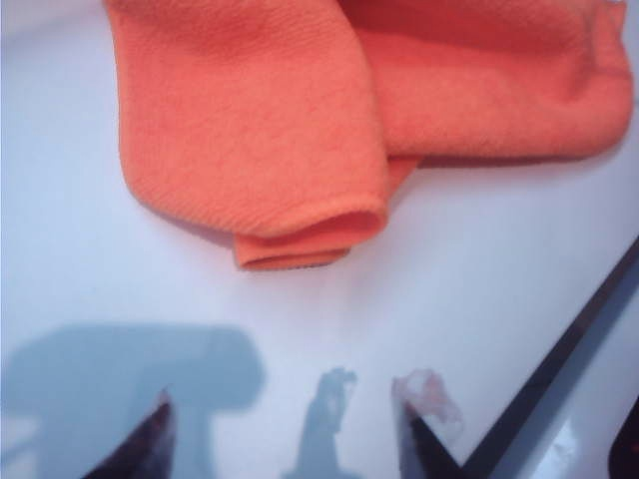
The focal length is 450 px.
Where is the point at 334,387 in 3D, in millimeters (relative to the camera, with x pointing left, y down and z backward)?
(-3, 56, -171)

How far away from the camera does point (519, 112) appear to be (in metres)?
0.211

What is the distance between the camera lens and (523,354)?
0.632ft

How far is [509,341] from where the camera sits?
0.634 ft

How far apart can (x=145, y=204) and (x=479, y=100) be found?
0.494 ft

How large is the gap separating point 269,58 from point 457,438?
6.63 inches

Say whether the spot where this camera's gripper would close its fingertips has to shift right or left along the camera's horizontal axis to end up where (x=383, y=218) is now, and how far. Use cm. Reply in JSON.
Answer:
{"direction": "right", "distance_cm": 2.8}

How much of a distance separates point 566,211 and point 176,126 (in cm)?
18.4

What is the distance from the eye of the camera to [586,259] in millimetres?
216

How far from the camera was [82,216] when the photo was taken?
171 millimetres

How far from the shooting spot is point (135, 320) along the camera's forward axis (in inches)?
6.45

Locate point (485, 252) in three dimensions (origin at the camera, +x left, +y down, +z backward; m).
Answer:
(-0.071, 0.006, -0.205)

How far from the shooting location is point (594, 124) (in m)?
0.228

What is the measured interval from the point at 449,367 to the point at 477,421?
2.3 cm

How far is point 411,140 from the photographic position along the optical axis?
0.188 m

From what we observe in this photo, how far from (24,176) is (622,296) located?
259mm

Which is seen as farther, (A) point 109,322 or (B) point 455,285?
(B) point 455,285

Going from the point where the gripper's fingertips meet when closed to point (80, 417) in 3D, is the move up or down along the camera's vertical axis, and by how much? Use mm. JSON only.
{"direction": "down", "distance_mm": 21}

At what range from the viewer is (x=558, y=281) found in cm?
20.9

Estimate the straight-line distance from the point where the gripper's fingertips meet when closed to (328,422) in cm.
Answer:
7.8

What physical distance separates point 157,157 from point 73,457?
4.15 inches

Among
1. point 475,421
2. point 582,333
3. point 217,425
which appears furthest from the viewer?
point 582,333

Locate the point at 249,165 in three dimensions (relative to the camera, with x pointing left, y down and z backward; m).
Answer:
(0.028, -0.027, -0.160)

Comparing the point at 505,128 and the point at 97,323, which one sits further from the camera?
the point at 505,128

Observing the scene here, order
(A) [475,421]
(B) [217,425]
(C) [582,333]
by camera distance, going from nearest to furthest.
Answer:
(B) [217,425] → (A) [475,421] → (C) [582,333]

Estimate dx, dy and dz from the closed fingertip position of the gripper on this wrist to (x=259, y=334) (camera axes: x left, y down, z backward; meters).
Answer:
(0.017, -0.002, -0.076)
